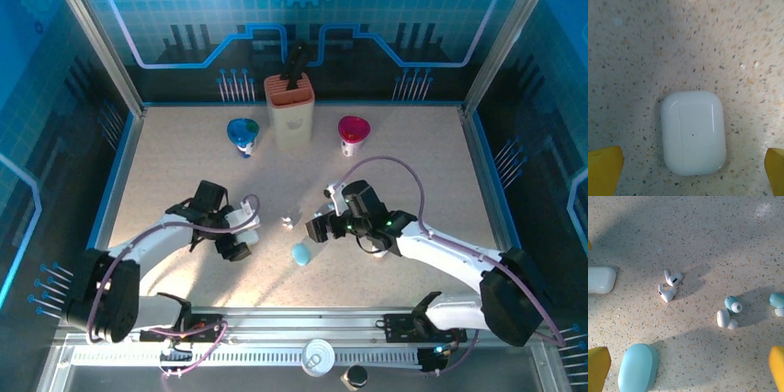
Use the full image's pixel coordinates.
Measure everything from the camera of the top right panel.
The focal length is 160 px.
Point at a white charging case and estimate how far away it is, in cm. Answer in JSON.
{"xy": [693, 132], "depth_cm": 11.2}
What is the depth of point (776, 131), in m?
0.12
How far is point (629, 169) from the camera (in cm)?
12.8
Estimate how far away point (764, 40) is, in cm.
12.5
